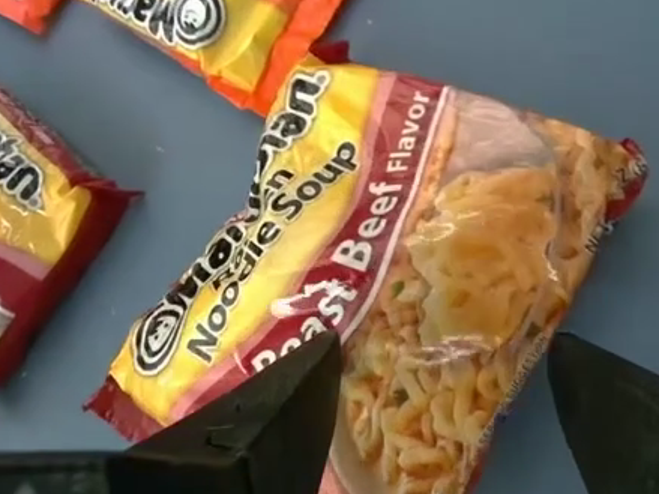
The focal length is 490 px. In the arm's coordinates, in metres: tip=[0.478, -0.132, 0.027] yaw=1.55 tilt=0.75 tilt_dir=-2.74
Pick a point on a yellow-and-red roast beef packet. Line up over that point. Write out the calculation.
Yellow-and-red roast beef packet: at (428, 278)
Spot straight below the gripper: (447, 352)
Offset right in the image ≈ -0.001 m
Offset up in the image ≈ 0.014 m
Image right, in the arm's axes = (cos(yaw), sin(yaw)) = (cos(1.55), sin(1.55)) = (0.021, 1.000)
Image up, in the arm's axes = (-sin(yaw), cos(yaw)) = (-1.000, 0.021)
Move = offset right × image right + offset up × image up = -0.001 × (0.021, 1.000) + 0.014 × (-1.000, 0.021) = (-0.014, -0.001) m
New position = tip + move = (0.478, -0.132) + (-0.014, -0.001) = (0.464, -0.133) m
Distance to move = √((-0.014)² + (-0.001)²) = 0.014 m
Lined up before the move (within 0.02 m)? 0.014 < 0.02, so yes
